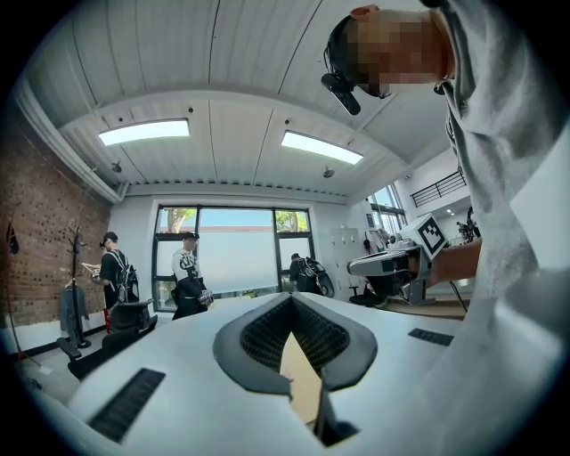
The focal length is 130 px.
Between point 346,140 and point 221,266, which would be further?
point 221,266

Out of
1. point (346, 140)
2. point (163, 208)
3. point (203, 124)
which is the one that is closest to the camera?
point (203, 124)

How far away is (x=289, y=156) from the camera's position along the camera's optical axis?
6.866ft

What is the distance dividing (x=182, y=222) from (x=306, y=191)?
9.836ft

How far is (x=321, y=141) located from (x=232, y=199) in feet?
6.849

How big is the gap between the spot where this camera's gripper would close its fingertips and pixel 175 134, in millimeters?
1806

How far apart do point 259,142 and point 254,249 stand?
84.70 inches

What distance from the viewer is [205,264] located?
8.172 ft

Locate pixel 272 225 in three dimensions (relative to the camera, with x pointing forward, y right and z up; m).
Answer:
(3.234, -0.378, 0.028)

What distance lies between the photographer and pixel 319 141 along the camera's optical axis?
4.665 feet

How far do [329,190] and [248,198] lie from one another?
2.021 metres

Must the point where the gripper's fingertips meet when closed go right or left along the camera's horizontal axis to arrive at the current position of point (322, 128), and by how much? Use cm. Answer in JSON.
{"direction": "right", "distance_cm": 47.6}

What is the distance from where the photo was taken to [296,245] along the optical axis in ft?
10.713

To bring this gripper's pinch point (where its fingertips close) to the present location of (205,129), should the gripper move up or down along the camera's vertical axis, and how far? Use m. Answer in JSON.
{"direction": "up", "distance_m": 1.324}

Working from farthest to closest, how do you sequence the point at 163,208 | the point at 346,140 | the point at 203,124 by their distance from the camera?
the point at 163,208
the point at 346,140
the point at 203,124

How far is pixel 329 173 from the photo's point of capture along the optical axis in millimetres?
2008

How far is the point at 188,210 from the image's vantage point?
8.548 feet

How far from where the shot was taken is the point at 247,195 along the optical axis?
2.787 m

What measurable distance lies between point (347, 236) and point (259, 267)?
6.912 feet

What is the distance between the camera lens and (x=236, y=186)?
269.6 centimetres

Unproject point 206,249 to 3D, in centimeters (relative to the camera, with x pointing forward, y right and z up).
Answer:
(257.7, -172.6, -48.7)

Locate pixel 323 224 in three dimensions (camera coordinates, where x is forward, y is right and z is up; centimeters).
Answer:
(333.1, 91.1, 5.1)

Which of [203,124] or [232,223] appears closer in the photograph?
[203,124]

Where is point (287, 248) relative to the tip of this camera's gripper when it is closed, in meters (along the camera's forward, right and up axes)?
(3.068, -0.019, -0.452)

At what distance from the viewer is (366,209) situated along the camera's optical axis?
411.9 cm

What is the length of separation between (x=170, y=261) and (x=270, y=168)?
8.977 ft
